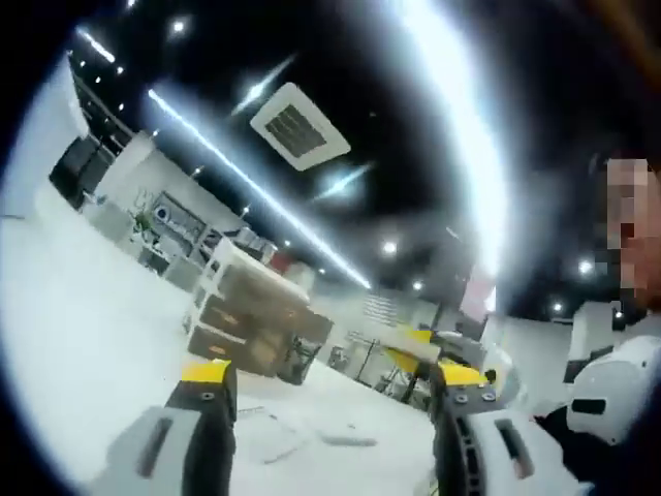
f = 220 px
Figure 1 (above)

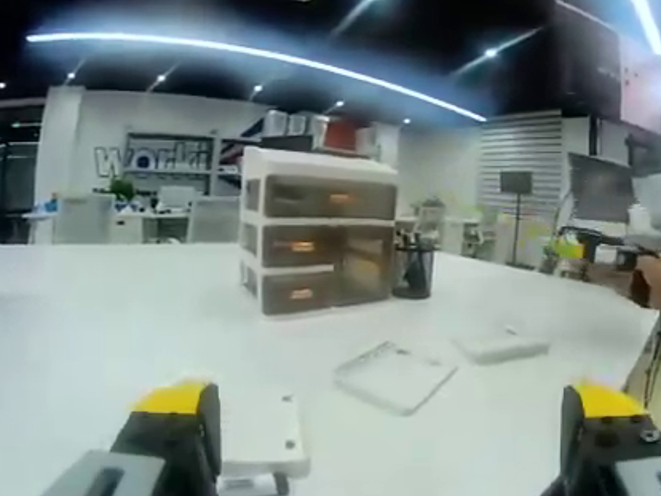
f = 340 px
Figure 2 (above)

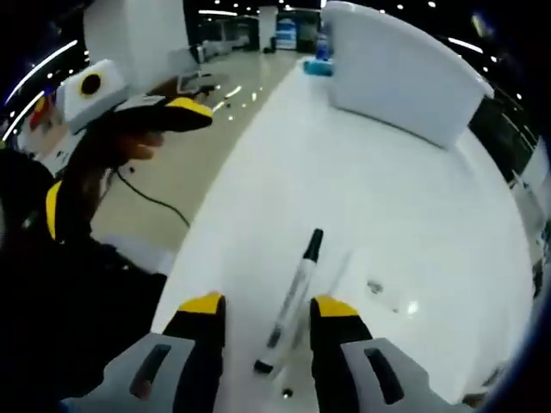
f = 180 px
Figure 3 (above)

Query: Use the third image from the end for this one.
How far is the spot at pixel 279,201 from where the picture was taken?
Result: 12.8 ft
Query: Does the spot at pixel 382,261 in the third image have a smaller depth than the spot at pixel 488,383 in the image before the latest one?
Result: Yes
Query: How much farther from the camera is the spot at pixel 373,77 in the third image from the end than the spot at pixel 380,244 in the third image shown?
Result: 3.9 ft
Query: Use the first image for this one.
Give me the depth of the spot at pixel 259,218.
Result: 16.6 ft
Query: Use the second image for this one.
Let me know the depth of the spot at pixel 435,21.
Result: 8.4 ft
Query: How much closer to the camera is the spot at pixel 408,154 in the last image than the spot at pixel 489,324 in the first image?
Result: 10.6 ft
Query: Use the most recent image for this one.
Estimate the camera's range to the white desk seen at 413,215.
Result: 0.6 ft
